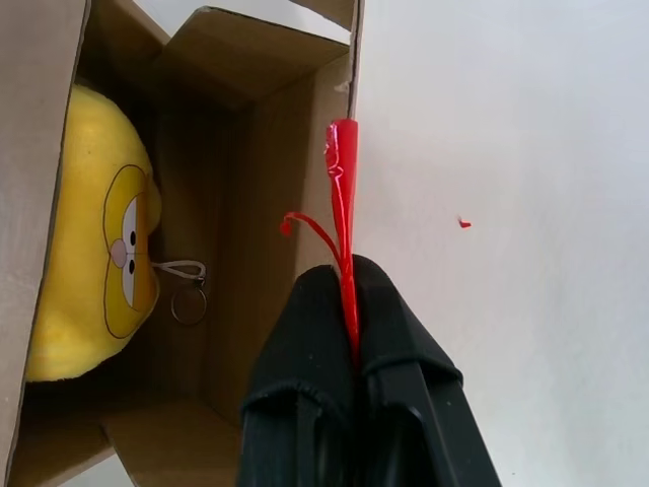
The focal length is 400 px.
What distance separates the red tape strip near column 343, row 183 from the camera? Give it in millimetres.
79 millimetres

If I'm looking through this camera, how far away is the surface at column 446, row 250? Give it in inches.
8.6 inches

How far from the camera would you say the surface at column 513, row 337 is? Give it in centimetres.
21.0 centimetres

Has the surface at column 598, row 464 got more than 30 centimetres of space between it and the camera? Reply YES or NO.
NO

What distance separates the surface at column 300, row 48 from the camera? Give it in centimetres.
13.2 centimetres

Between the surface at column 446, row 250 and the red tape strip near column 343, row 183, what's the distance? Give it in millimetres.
154 millimetres

